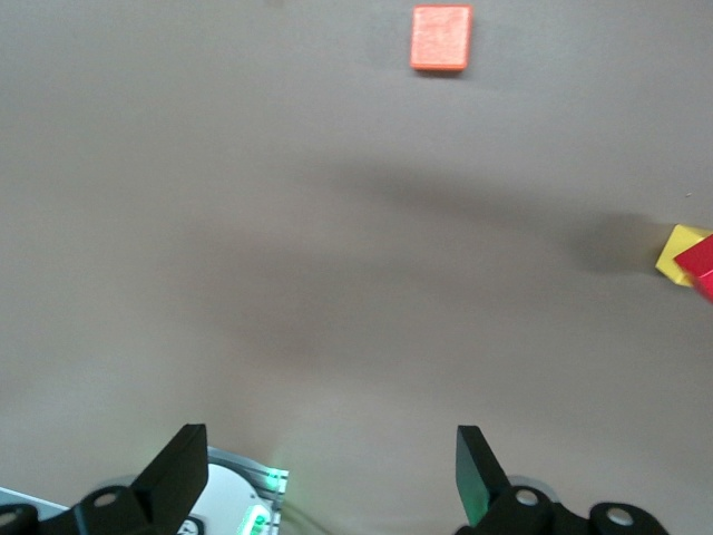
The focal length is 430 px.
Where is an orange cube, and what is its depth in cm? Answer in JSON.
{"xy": [441, 25], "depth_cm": 37.0}
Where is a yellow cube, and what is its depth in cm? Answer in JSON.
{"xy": [684, 236], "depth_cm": 43.2}
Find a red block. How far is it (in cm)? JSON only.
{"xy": [694, 261], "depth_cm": 38.9}
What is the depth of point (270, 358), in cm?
60.4
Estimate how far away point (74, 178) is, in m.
0.549
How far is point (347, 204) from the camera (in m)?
0.498
